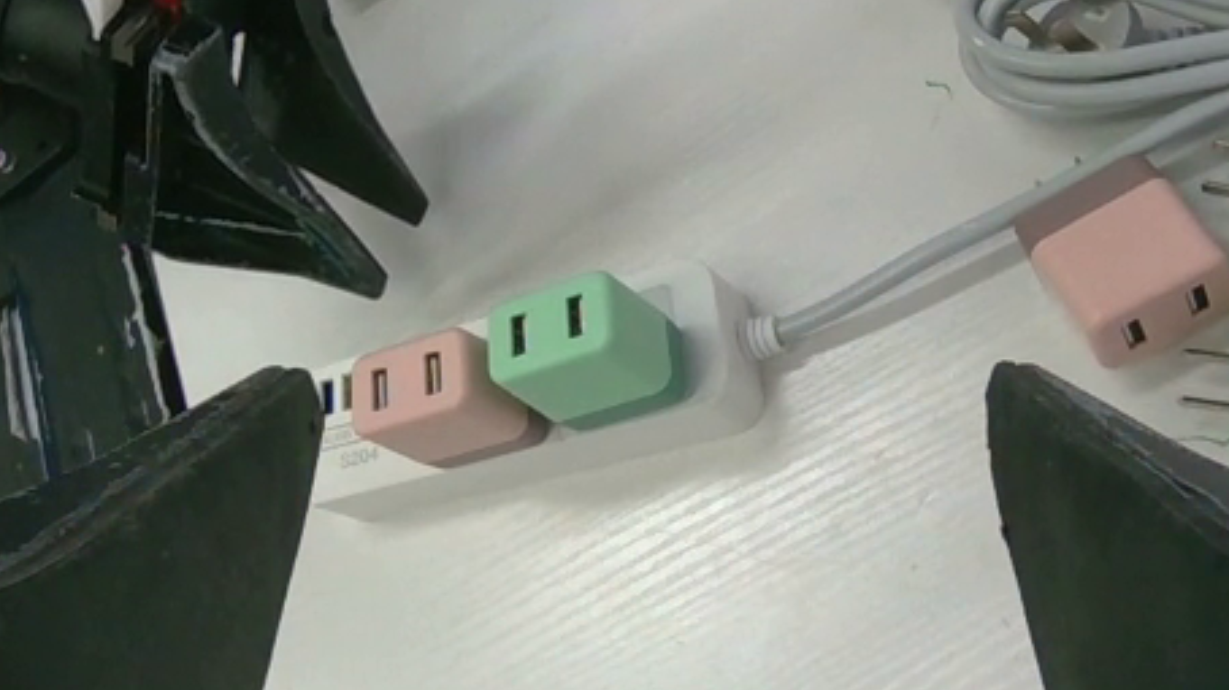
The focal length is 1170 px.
- Of the green plug at (588, 361) or the small dusty-pink plastic plug at (1138, 271), which would a right-moving sweep hit last?
- The small dusty-pink plastic plug.
- From the camera's view, a person staring at the green plug at (588, 361) hears 'look at the small dusty-pink plastic plug at (1138, 271)'. Which way do they turn, right or left?
- Right.
